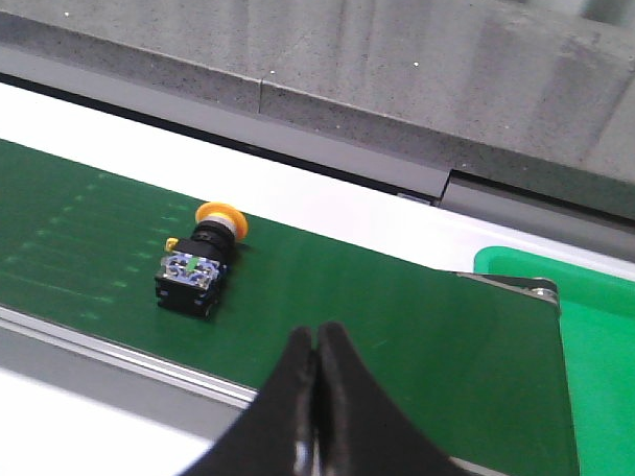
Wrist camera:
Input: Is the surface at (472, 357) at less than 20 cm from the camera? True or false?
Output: false
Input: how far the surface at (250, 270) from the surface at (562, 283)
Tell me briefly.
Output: Around 30.3 cm, point to point.
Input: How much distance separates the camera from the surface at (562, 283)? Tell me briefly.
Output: Roughly 48.7 cm from the viewpoint.
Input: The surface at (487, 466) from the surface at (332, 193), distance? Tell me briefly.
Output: 33.8 cm or so.
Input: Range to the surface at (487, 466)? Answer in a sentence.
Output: That's 28.5 cm.
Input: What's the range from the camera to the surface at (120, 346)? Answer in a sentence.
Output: It's roughly 30.5 cm from the lens.
